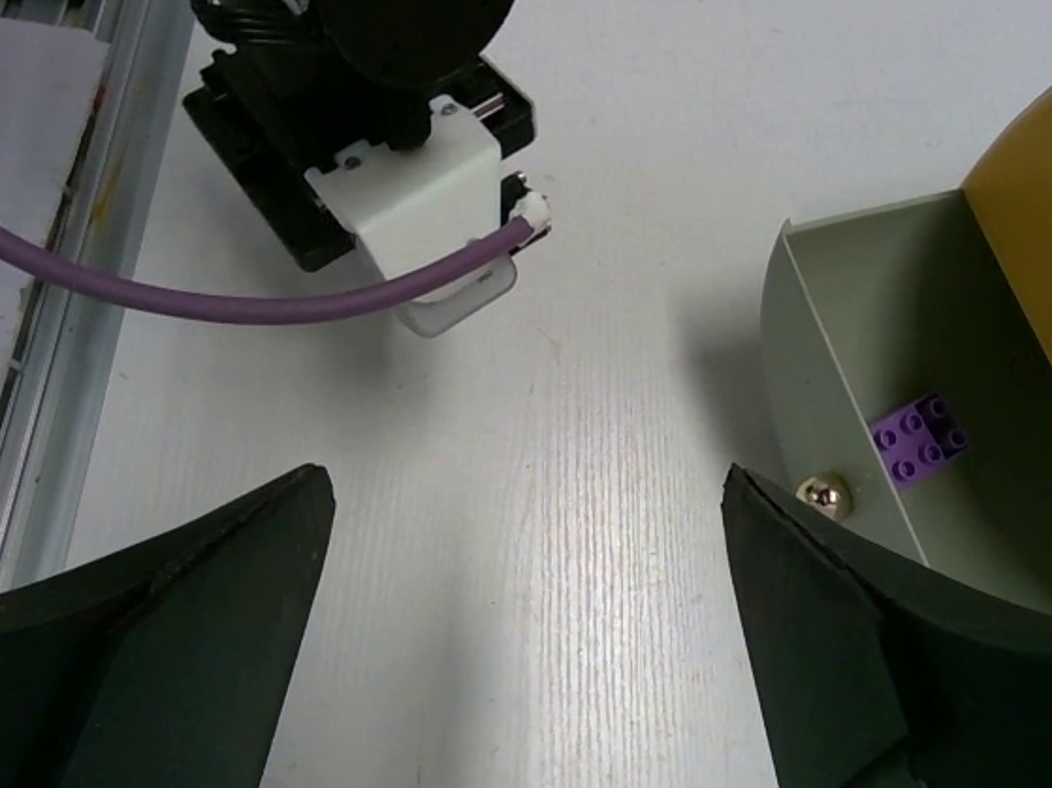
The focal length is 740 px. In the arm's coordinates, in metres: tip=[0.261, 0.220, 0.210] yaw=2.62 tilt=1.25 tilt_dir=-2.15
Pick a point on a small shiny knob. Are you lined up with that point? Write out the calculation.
Small shiny knob: at (823, 491)
Spot straight below the gripper: (471, 590)
Gap right in the picture ≈ 0.136 m
Gap up in the picture ≈ 0.036 m
Picture right, in the arm's axes = (cos(yaw), sin(yaw)) = (cos(2.62), sin(2.62)) = (-0.867, 0.498)
Picture up, in the arm's axes = (-sin(yaw), cos(yaw)) = (-0.498, -0.867)
Move = gap right * picture right + gap up * picture up = 0.136 * (-0.867, 0.498) + 0.036 * (-0.498, -0.867) = (-0.136, 0.037) m
New position = tip + move = (0.261, 0.220) + (-0.136, 0.037) = (0.125, 0.257) m
Distance to move = sqrt((-0.136)^2 + 0.037^2) = 0.141 m
Lined up (within 0.02 m)? 0.141 >= 0.02, so no
